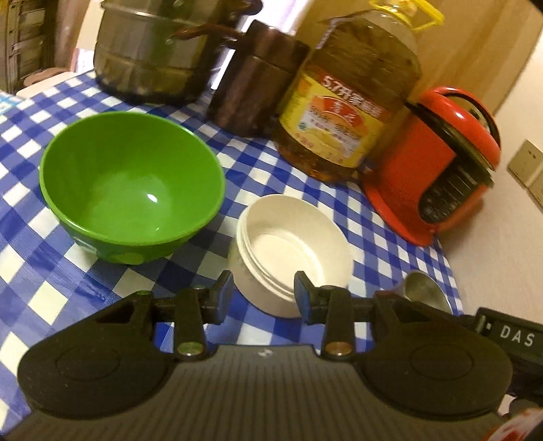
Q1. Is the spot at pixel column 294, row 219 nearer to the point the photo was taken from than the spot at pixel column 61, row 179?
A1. No.

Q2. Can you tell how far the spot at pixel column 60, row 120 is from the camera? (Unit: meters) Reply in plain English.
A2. The depth of the spot at pixel column 60, row 120 is 0.245m.

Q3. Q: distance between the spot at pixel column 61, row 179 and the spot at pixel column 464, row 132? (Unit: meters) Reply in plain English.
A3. The distance from the spot at pixel column 61, row 179 to the spot at pixel column 464, row 132 is 0.506m.

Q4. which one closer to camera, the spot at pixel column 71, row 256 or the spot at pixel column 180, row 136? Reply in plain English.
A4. Between the spot at pixel column 71, row 256 and the spot at pixel column 180, row 136, the one closer to the camera is the spot at pixel column 71, row 256.

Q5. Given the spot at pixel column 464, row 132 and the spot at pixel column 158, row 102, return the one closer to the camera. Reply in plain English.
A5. The nearer to the camera, of the spot at pixel column 464, row 132 and the spot at pixel column 158, row 102, is the spot at pixel column 464, row 132.

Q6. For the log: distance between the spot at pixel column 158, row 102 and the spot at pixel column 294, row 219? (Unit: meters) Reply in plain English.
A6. The real-world distance between the spot at pixel column 158, row 102 and the spot at pixel column 294, row 219 is approximately 0.302m.

